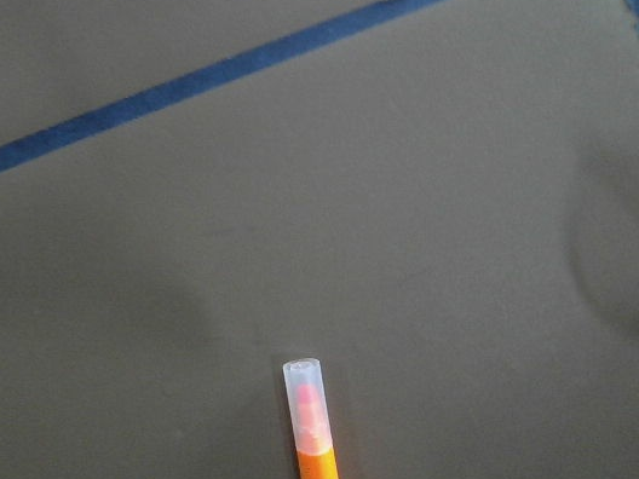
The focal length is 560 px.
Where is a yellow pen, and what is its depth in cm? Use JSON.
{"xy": [304, 382], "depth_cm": 23.7}
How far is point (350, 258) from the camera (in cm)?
24.5
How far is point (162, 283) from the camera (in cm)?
23.9
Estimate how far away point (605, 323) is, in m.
0.25
